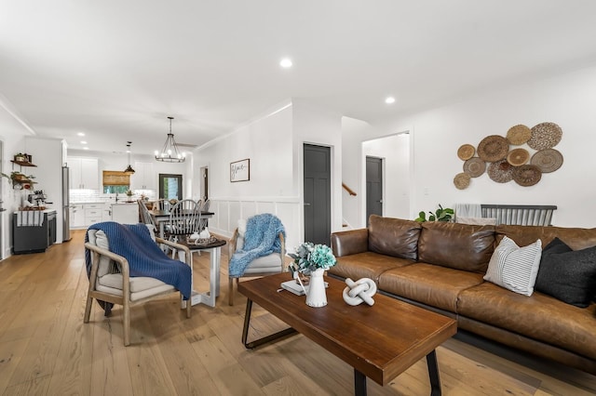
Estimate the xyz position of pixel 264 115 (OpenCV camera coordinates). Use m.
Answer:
(-0.65, -1.57, 5.40)

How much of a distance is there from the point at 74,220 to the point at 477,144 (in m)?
10.7

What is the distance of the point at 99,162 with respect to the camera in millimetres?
9461

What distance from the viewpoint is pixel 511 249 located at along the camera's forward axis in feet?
6.93

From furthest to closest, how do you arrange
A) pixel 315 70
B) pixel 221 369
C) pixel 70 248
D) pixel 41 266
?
pixel 70 248, pixel 41 266, pixel 315 70, pixel 221 369

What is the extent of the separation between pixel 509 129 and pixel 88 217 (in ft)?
35.7

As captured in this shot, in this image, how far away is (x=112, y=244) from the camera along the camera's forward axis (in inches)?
88.5

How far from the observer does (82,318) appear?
2459 millimetres

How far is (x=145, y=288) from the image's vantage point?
2.17 m

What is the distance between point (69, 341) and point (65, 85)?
355cm

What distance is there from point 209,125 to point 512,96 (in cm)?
545

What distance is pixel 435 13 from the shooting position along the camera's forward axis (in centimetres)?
243

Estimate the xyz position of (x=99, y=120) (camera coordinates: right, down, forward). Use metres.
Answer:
(-4.00, -1.57, 5.71)

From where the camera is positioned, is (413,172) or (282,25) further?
(413,172)

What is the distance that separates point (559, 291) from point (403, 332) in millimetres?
1175

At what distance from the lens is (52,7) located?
7.55 feet

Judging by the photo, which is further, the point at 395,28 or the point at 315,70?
the point at 315,70

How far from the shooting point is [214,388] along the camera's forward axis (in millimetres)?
1592

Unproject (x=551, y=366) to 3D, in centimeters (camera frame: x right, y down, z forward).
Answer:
(155, 103, 173)

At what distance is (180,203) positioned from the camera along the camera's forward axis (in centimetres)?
437

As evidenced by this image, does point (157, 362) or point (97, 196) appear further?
point (97, 196)

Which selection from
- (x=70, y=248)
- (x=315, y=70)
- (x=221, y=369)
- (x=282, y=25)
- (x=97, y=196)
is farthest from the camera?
(x=97, y=196)

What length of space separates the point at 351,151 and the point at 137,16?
4.75m
